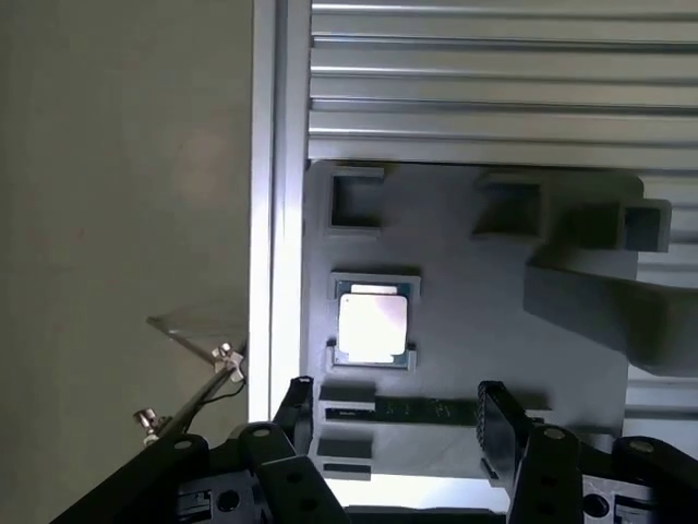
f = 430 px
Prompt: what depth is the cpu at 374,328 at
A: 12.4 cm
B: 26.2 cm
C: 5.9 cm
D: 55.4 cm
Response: B

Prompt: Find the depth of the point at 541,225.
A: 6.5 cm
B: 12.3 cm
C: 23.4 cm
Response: C

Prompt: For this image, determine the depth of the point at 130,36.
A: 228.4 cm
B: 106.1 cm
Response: B

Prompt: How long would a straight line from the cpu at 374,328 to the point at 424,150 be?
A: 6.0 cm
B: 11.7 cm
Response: B

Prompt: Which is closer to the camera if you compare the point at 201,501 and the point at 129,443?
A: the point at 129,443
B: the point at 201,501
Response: B

